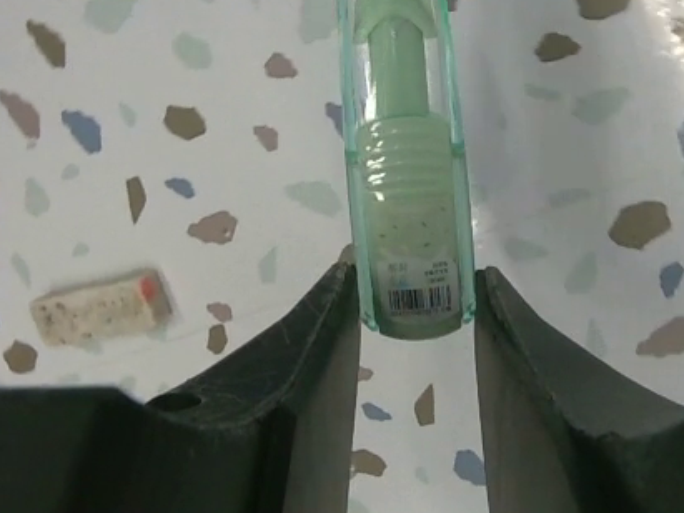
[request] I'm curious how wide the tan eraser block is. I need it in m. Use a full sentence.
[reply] Side to side, the width of the tan eraser block is about 0.021 meters.
